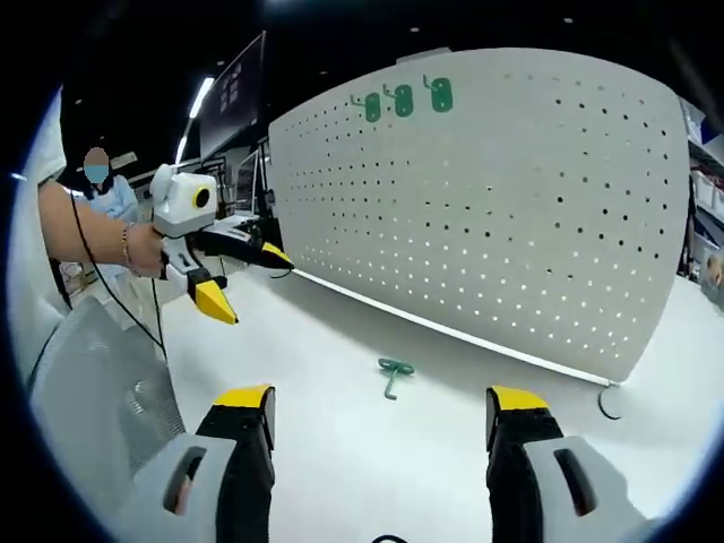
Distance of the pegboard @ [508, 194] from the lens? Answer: The pegboard @ [508, 194] sits about 0.210 metres away.
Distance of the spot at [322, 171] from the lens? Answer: The spot at [322, 171] sits about 0.376 metres away.
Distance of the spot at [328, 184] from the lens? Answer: The spot at [328, 184] sits about 0.380 metres away.
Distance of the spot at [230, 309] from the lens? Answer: The spot at [230, 309] sits about 0.176 metres away.
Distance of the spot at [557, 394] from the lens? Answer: The spot at [557, 394] sits about 0.198 metres away.
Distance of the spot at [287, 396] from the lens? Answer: The spot at [287, 396] sits about 0.240 metres away.
